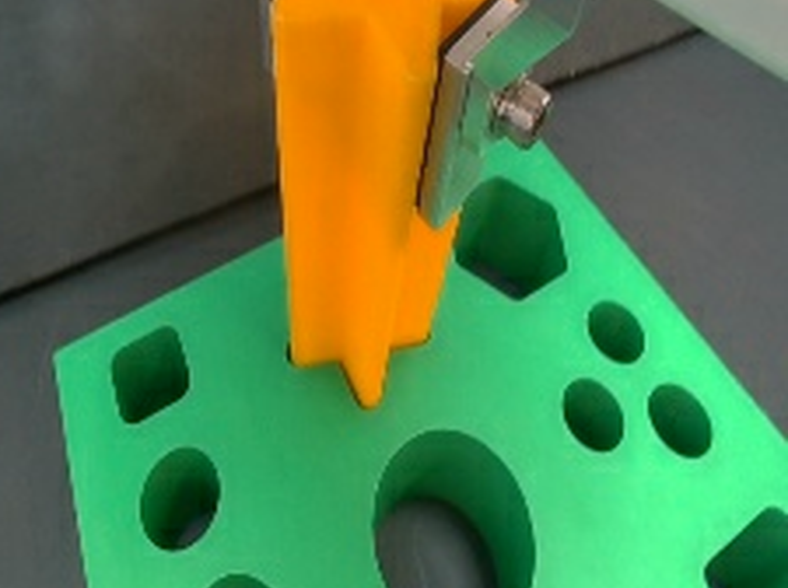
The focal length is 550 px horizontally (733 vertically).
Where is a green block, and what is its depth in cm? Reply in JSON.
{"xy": [628, 498], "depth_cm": 18.2}
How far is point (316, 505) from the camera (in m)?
0.181
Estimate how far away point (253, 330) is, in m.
0.215
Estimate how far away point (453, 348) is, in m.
0.209
